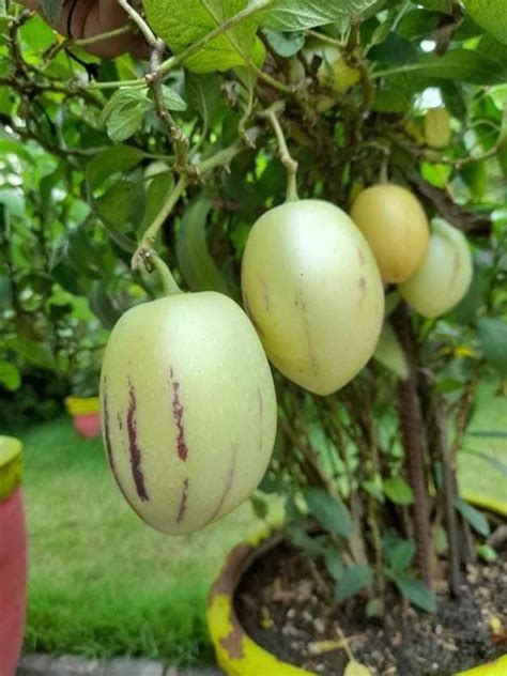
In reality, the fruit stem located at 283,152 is 4mm wide.
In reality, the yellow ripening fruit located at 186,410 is 79mm wide.
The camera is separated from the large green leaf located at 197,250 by 691mm.
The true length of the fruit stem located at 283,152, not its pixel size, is 51mm.
